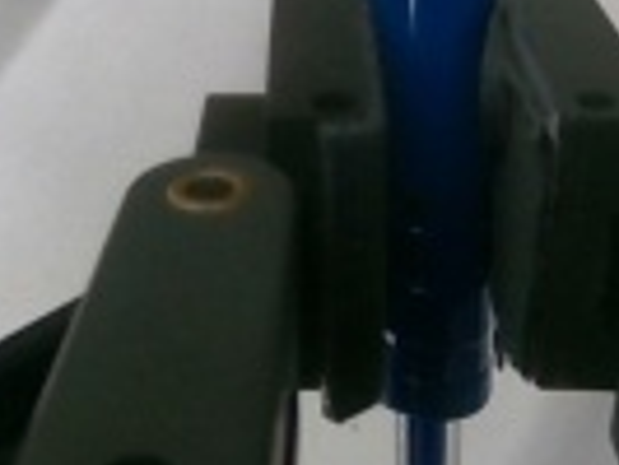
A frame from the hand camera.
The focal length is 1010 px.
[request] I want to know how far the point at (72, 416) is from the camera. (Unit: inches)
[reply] 2.1 in.
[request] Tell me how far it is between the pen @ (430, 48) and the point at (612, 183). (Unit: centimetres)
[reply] Looks like 2.1 cm.
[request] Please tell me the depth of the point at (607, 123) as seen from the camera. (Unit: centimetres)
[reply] About 7.3 cm from the camera.
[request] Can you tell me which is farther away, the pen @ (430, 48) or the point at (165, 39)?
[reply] The point at (165, 39).
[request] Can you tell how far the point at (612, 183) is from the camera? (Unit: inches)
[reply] Close to 3.0 in.
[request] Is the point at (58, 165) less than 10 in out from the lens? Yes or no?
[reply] yes
